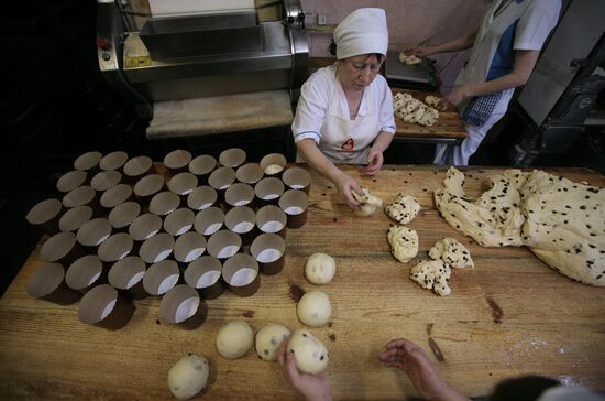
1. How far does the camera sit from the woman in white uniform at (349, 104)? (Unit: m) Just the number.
1.360
